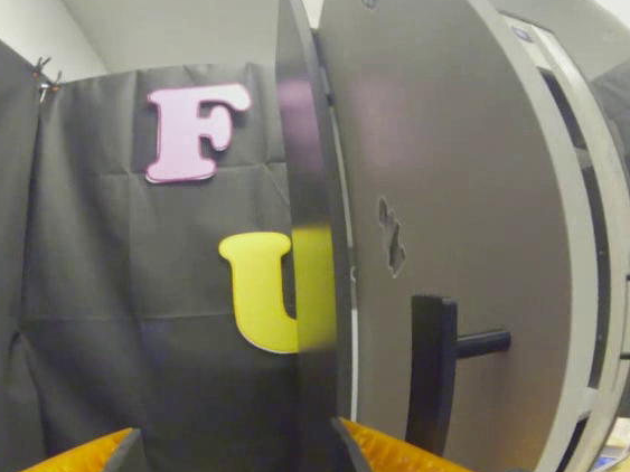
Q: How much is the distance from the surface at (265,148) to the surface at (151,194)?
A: 31.2 cm
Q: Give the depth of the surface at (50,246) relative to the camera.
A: 69.3 cm
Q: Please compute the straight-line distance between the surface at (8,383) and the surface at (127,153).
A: 71.4 cm
